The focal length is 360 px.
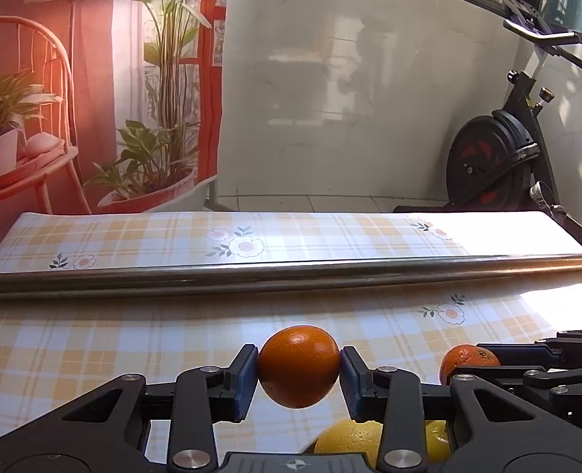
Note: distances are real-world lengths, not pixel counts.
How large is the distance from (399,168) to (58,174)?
133.3 centimetres

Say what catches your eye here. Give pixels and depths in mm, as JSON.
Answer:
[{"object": "long metal pole", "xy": [279, 272], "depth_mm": 319}, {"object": "table", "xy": [63, 337], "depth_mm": 254}, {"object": "exercise bike", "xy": [509, 155], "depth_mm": 1038}]

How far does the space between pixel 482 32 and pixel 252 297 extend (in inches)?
61.14

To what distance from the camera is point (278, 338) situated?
14.1cm

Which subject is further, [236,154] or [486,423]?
[236,154]

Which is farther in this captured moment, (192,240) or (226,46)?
(226,46)

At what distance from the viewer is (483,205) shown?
48.06 inches

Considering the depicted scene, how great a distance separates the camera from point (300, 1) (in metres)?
1.08

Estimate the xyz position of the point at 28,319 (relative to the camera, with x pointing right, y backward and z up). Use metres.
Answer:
(-0.244, -0.260, -0.070)

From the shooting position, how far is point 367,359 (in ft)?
0.91

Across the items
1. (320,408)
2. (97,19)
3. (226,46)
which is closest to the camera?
(320,408)

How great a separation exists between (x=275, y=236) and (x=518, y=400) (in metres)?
0.35

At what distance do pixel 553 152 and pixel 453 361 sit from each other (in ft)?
4.58

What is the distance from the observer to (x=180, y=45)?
832 millimetres

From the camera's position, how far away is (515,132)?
103.5 centimetres

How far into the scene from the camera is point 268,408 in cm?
23.2

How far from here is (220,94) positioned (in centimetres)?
104.1

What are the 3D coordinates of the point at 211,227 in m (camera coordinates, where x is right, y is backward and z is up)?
(-0.093, -0.416, 0.011)
